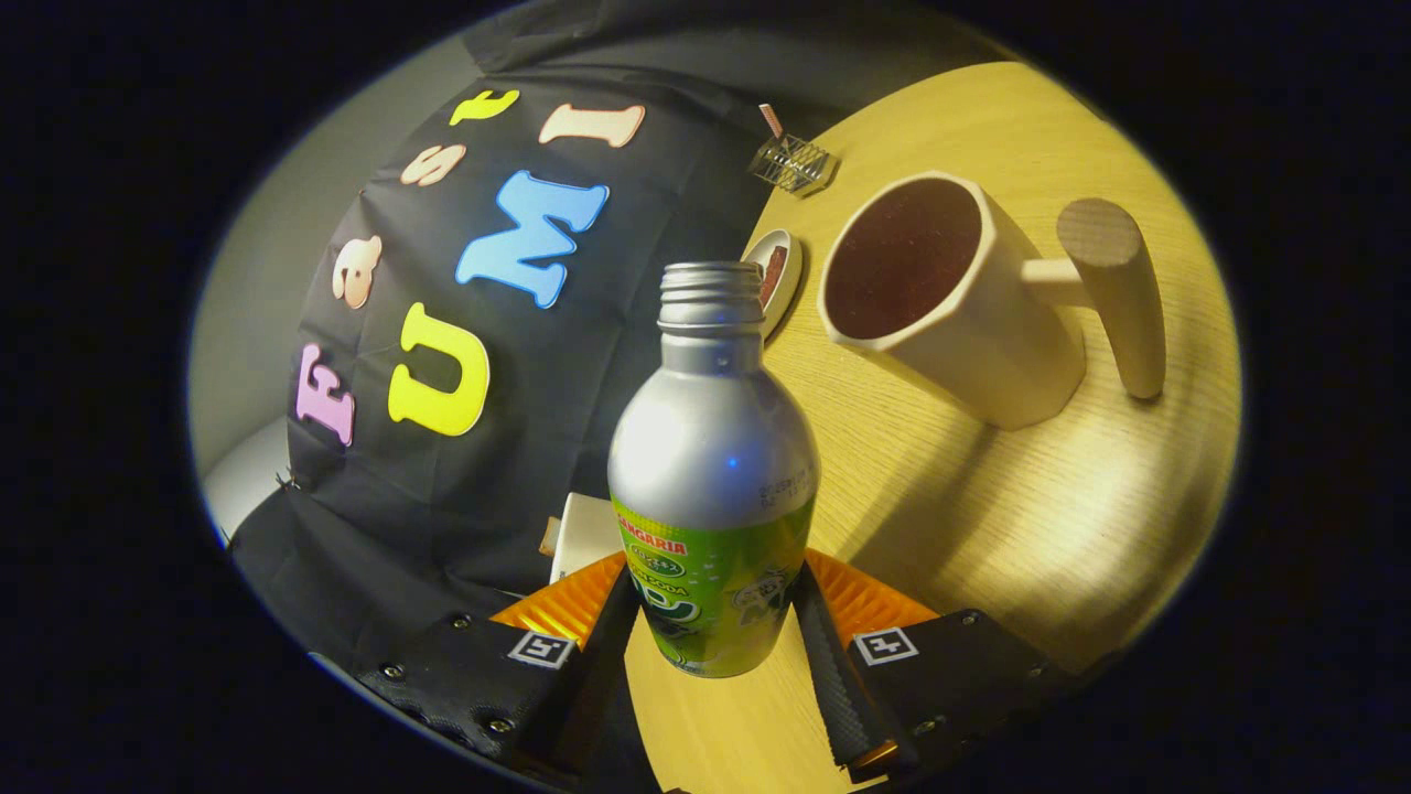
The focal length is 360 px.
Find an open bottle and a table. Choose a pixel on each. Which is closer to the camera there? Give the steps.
Open bottle: pixel (712, 474), depth: about 8.5 cm
Table: pixel (992, 496), depth: about 14.3 cm
Depths: 8.5 < 14.3
Closer to the camera: open bottle
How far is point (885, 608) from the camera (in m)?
0.089
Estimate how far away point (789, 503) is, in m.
0.092
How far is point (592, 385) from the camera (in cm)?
71.9
